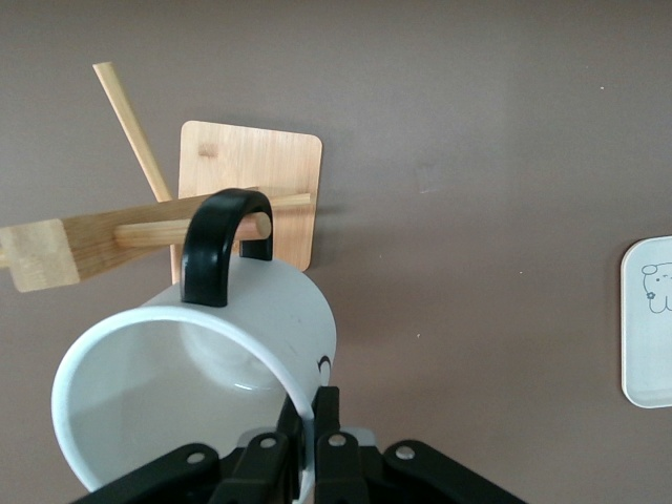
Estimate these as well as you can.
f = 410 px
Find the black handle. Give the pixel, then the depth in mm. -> (221, 247), 127 millimeters
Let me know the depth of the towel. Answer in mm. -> I can't find the towel in this picture.
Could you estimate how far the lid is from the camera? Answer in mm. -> I don't see any lid in this image.
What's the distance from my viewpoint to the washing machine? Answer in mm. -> No washing machine in view, so I can't say.
